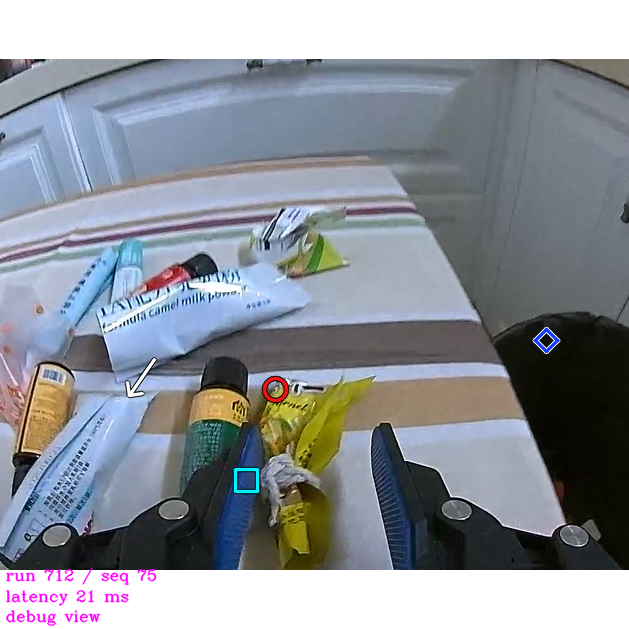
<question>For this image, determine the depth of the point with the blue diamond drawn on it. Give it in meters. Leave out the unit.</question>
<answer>0.288</answer>
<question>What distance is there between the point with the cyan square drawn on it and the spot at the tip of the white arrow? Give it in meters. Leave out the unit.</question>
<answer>0.086</answer>
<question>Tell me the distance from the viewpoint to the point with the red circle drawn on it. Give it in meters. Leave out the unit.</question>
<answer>0.157</answer>
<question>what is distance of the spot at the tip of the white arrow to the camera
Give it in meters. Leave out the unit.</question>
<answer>0.156</answer>
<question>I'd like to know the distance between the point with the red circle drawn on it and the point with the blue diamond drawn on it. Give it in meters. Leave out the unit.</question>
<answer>0.245</answer>
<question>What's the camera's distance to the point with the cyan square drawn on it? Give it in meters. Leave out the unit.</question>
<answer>0.097</answer>
